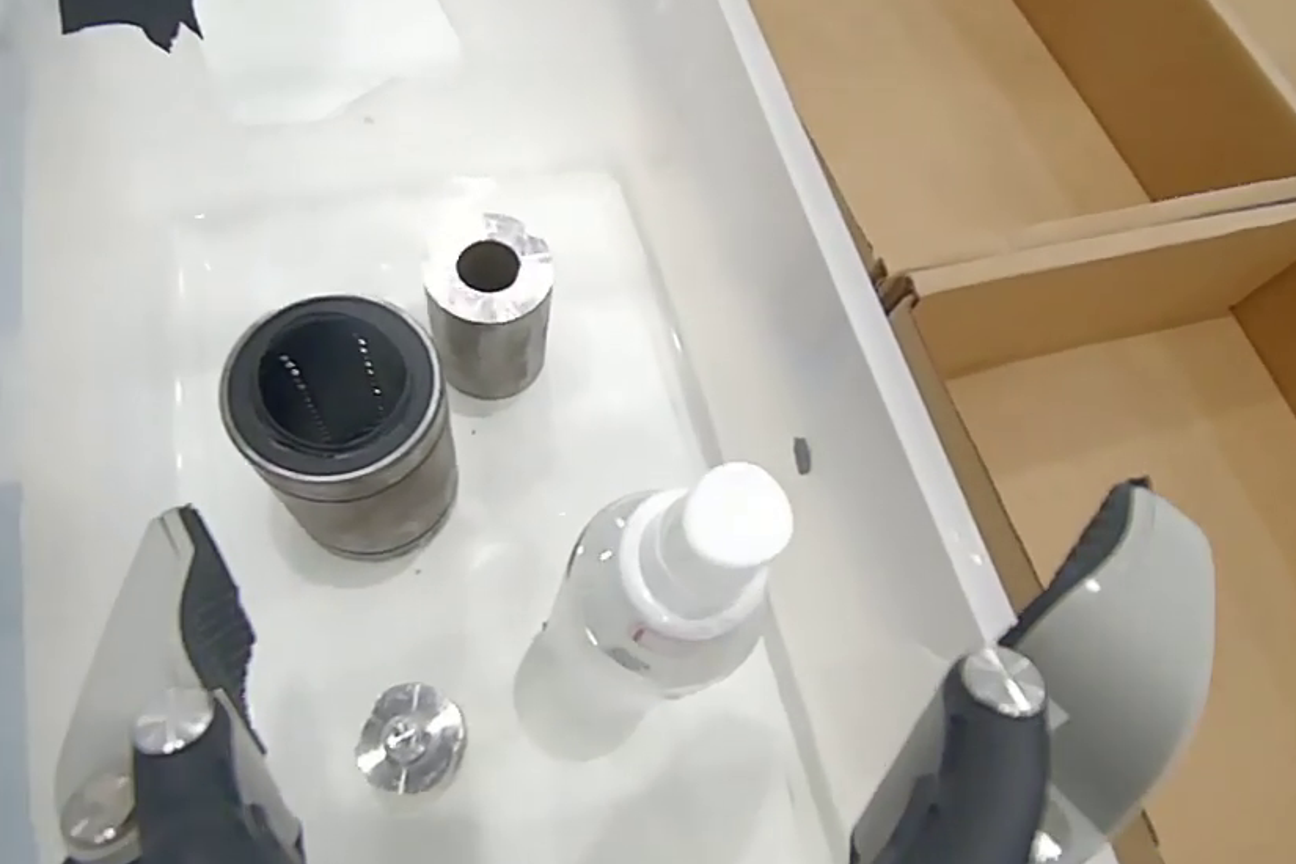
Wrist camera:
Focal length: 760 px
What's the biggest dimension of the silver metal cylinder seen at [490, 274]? 58 millimeters
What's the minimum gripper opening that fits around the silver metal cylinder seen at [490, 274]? 34 millimeters
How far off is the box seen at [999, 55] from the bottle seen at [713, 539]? 363 millimeters
